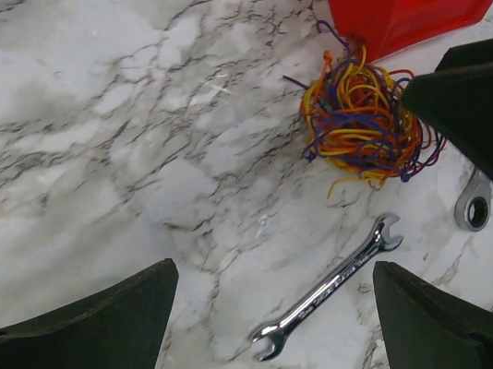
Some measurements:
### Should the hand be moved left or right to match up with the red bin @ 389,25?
right

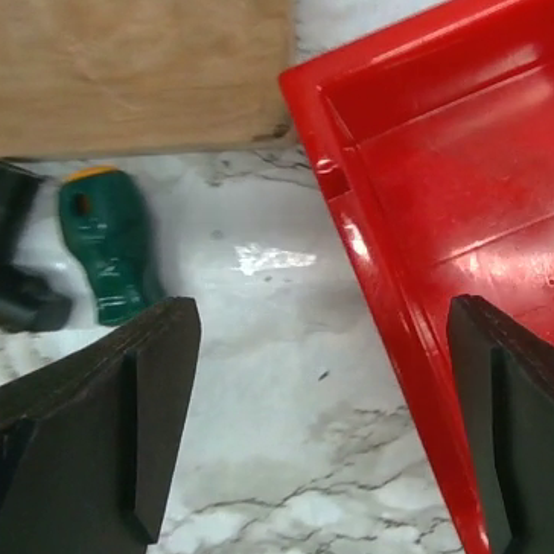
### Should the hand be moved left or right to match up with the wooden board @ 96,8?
left

